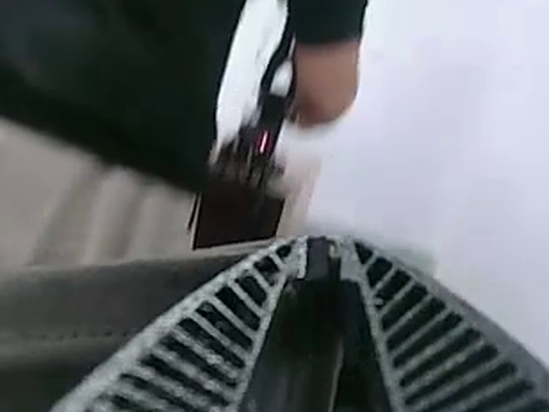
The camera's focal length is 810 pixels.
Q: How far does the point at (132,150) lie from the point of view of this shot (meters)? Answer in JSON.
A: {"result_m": 0.841}
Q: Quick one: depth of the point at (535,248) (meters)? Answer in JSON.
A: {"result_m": 1.360}
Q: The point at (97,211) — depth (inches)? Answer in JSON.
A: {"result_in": 33.2}
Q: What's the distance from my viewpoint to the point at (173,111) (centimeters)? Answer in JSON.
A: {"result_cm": 85.5}
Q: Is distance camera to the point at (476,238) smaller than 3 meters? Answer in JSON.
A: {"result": true}
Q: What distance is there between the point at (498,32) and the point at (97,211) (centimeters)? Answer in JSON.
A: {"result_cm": 105.0}
